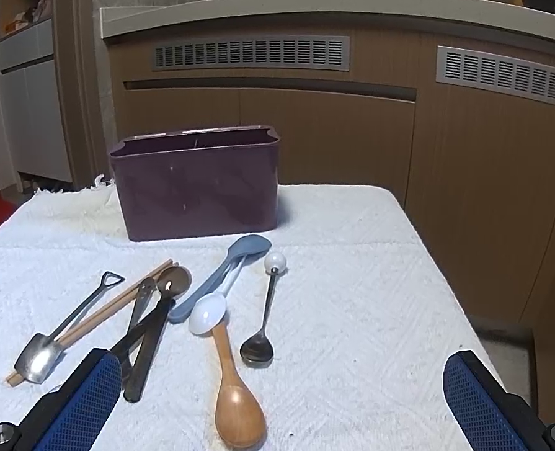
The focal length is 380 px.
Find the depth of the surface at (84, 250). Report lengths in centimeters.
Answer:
Roughly 41.0 centimetres from the viewpoint.
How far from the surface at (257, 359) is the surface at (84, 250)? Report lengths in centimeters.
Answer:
It comes to 26.7 centimetres.
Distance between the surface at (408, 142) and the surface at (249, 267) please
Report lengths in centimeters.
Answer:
Roughly 57.3 centimetres in a straight line.
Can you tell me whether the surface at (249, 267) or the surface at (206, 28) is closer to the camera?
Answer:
The surface at (249, 267) is in front.
